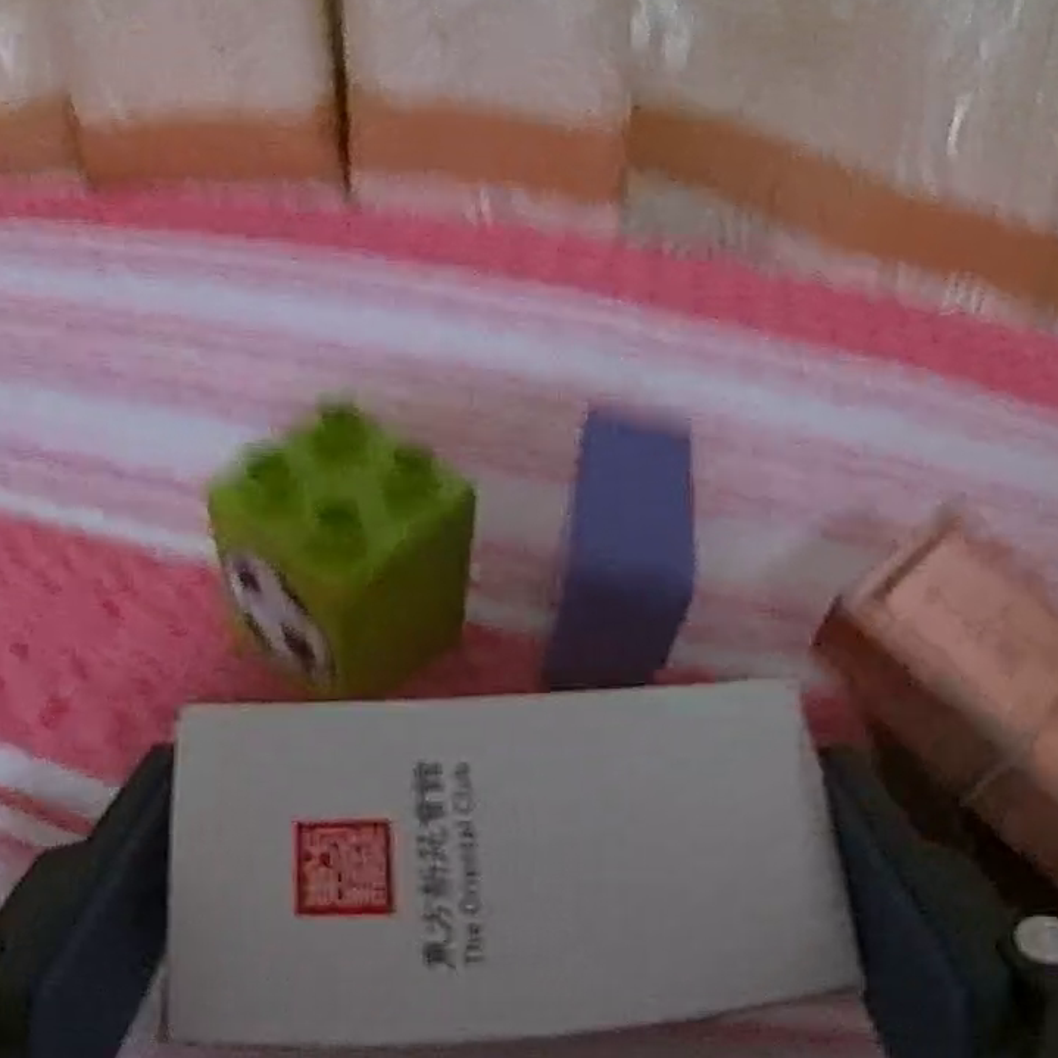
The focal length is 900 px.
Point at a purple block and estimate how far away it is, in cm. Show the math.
Position in the image: (629, 574)
Opposite edges: (566, 547), (694, 569)
Apparent size = √((694 - 566)² + (569 - 547)²) = 130 px
True size ≈ 2.0 cm
Distance from the camera = focal length × true size / apparent size = 900 × 2.0 / 130 = 13.8 cm
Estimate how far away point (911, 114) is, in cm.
24.0
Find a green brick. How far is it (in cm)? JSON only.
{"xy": [343, 529], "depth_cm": 13.5}
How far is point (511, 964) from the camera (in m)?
0.086
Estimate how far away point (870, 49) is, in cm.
23.1
